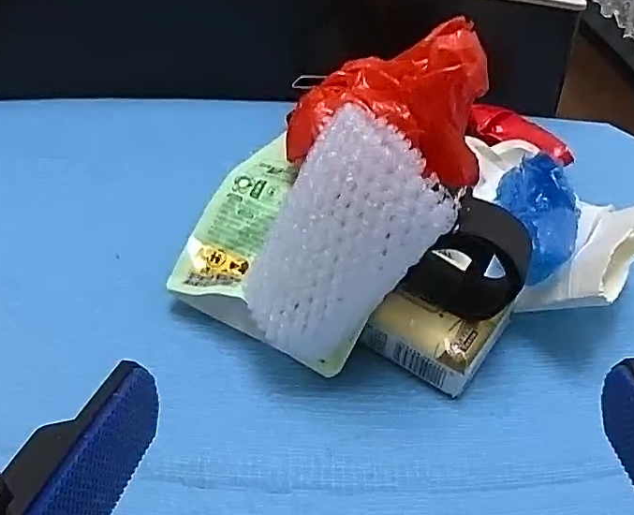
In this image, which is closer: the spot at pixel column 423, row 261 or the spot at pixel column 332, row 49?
The spot at pixel column 423, row 261
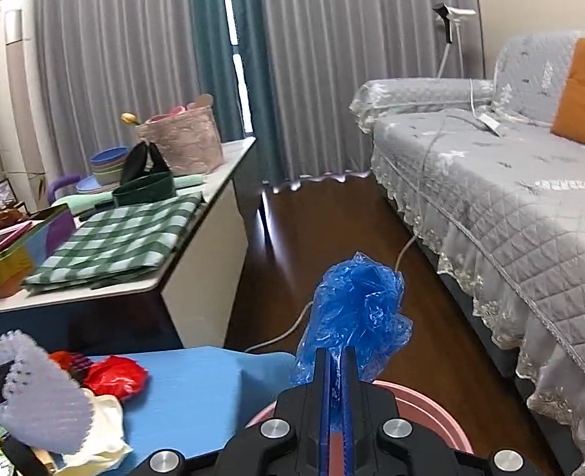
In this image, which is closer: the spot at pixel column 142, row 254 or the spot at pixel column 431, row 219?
The spot at pixel column 142, row 254
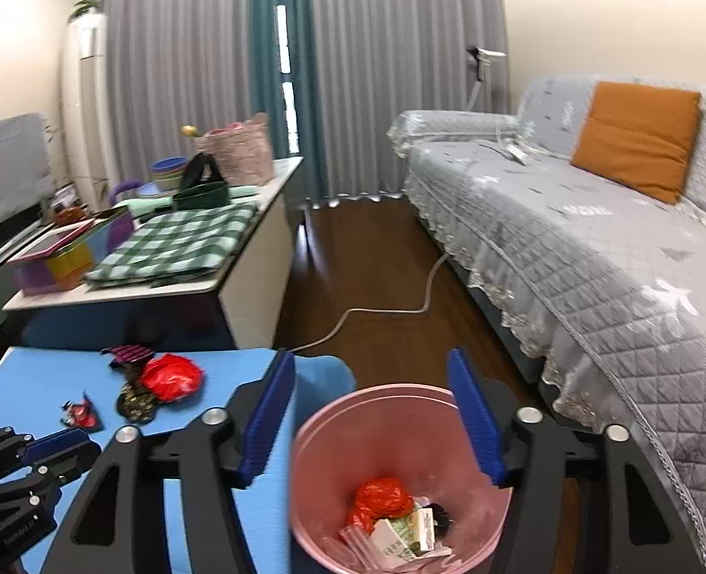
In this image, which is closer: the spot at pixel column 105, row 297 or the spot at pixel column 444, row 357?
The spot at pixel column 105, row 297
